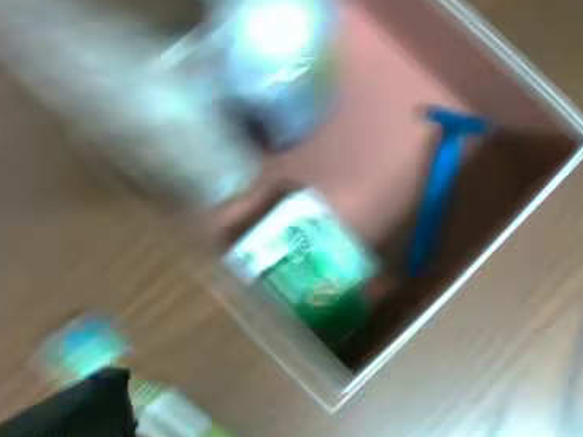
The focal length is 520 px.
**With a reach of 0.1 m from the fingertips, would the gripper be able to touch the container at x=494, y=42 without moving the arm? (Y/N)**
N.

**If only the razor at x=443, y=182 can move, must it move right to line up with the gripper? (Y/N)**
N.

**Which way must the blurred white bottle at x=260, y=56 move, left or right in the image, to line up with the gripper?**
Right.

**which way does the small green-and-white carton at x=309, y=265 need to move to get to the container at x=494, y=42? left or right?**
Right.

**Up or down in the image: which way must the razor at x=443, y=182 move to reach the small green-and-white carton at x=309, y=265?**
Down.

